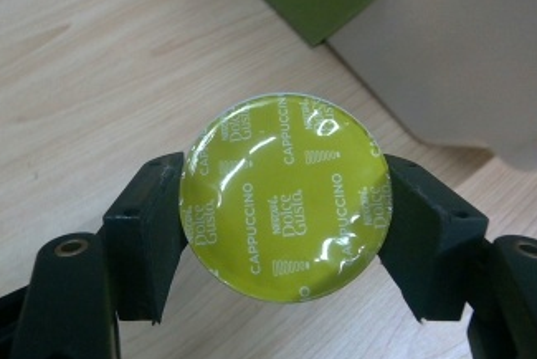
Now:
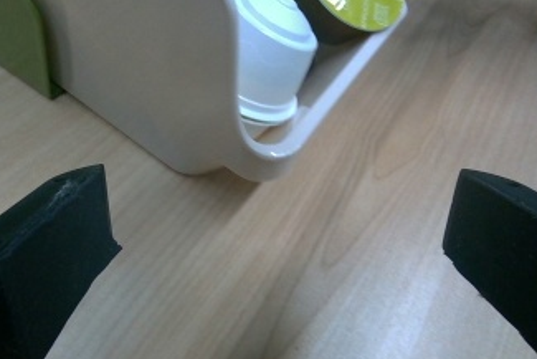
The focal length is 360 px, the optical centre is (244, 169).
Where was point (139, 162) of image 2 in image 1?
[382, 120]
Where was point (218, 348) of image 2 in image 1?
hidden
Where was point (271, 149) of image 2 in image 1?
out of view
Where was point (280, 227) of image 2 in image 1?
[496, 207]
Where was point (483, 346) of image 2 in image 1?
out of view
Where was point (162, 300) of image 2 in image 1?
hidden
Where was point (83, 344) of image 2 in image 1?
hidden
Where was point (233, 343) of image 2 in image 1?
hidden
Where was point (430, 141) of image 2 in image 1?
out of view
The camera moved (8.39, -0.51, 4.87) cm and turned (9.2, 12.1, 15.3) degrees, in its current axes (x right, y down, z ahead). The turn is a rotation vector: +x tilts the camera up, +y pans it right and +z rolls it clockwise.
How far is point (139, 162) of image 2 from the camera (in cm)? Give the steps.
Match in image 1: (382, 120)
Lens distortion: small
With the camera's turn undone = (382, 120) rotated by (-9.2, -12.1, -15.3) degrees = (291, 156)
Parallax in x = 291 - 139 = 152 px
Pixels from centre = 291 - 244 = 47 px
Depth = (focal length * move right - pixels from centre * move ahead) / parallax = (360 * 8.39 - 47 * 4.87) / 152 = (3020.4 - 228.89) / 152 = 2791.51 / 152 = 18.4 cm
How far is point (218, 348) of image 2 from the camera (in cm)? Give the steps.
Match in image 1: hidden, so can't triangulate
Estimated depth ≈ 14.1 cm
